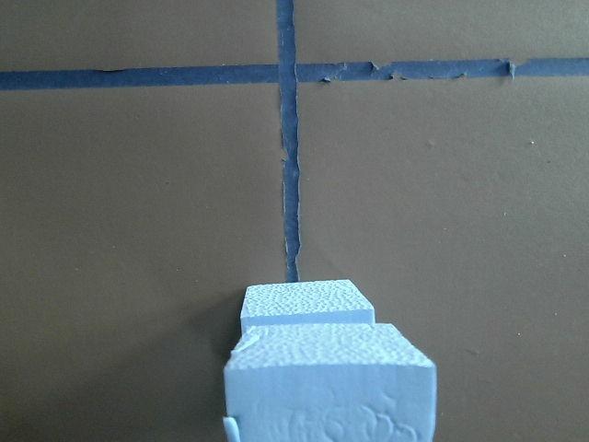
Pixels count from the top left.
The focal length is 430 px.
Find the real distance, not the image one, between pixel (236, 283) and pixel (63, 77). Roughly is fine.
About 15cm.
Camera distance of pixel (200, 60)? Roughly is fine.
That's 23cm.
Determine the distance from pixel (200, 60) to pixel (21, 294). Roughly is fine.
Somewhere around 16cm.
